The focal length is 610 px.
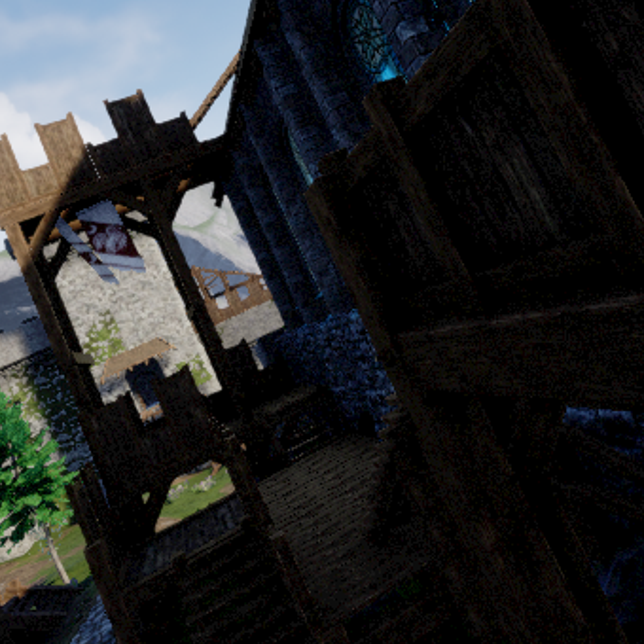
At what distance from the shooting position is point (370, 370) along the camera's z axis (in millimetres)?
13422

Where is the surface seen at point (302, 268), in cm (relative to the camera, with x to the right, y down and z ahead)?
(-61, -164, 1735)

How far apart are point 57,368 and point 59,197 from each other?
124ft

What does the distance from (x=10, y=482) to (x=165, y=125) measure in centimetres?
2213

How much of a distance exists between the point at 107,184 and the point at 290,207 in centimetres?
584

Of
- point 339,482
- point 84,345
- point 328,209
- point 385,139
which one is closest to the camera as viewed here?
point 385,139

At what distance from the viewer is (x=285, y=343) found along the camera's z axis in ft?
70.5

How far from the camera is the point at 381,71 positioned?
886cm

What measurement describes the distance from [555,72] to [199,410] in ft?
52.9

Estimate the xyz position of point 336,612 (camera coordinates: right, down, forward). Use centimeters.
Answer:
(14, 330, 764)

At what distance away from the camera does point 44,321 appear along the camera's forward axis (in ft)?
53.0

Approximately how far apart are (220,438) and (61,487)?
25632 millimetres

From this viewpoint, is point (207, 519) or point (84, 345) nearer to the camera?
point (207, 519)

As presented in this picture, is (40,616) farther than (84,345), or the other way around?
(84,345)

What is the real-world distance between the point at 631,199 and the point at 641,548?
17.9 feet

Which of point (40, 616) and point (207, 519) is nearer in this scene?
point (207, 519)

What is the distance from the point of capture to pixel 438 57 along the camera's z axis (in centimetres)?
216

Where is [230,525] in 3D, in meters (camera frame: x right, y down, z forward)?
(-1.97, 4.15, 13.40)

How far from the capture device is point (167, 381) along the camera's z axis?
661 inches

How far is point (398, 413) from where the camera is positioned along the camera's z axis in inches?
209

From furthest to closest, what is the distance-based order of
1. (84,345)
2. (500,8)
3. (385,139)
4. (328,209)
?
(84,345) > (328,209) > (385,139) > (500,8)

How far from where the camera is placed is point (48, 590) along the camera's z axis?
27970mm

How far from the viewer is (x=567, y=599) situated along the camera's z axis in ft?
12.0
